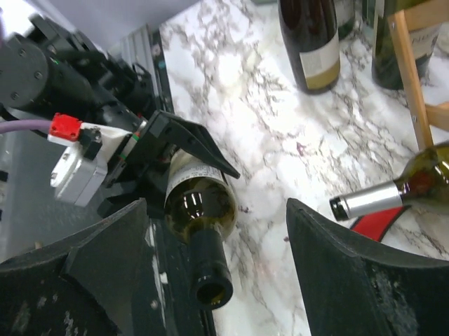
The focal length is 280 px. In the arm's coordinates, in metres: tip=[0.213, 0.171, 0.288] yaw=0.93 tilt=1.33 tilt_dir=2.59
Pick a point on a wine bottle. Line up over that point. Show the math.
Wine bottle: at (200, 209)
Spot straight below the gripper: (299, 262)
Error right in the image: about -0.054 m
Error up in the image: about 0.029 m
Image right, in the arm's axes = (cos(yaw), sin(yaw)) = (cos(0.93), sin(0.93)) = (0.598, 0.802)
Image up, in the arm's axes = (-sin(yaw), cos(yaw)) = (-0.802, 0.598)
Move = error right * image right + error up * image up = -0.054 * (0.598, 0.802) + 0.029 * (-0.802, 0.598) = (-0.056, -0.026) m
Target = tip + move = (0.213, 0.171) + (-0.056, -0.026) = (0.157, 0.145) m
Distance to move = sqrt((-0.056)^2 + (-0.026)^2) = 0.062 m
Lined up already (within 0.02 m)? 0.062 >= 0.02, so no
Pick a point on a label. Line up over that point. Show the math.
Label: at (320, 63)
Spot straight below the gripper: (299, 262)
Error right in the image: about 0.077 m
Error up in the image: about 0.265 m
Image right, in the arm's axes = (cos(yaw), sin(yaw)) = (cos(0.93), sin(0.93)) = (0.598, 0.802)
Image up, in the arm's axes = (-sin(yaw), cos(yaw)) = (-0.802, 0.598)
Move = error right * image right + error up * image up = 0.077 * (0.598, 0.802) + 0.265 * (-0.802, 0.598) = (-0.166, 0.220) m
Target = tip + move = (0.213, 0.171) + (-0.166, 0.220) = (0.047, 0.391) m
Distance to move = sqrt((-0.166)^2 + 0.220^2) = 0.276 m
Lined up already (within 0.02 m)? 0.276 >= 0.02, so no
